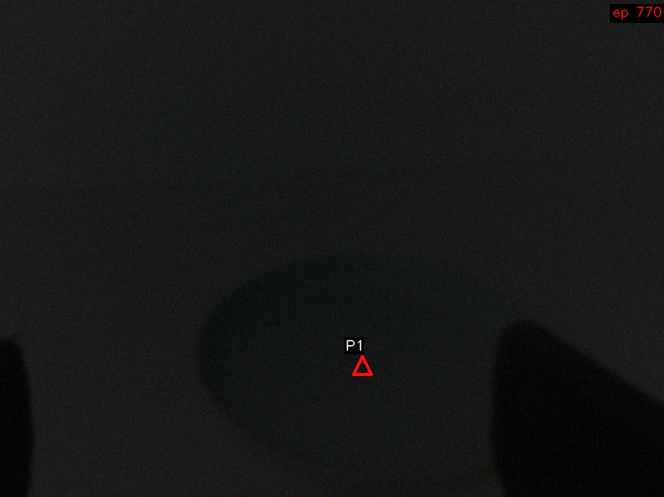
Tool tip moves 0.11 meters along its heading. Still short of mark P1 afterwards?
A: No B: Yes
B
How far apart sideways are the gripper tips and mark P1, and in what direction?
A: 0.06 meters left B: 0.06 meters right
B
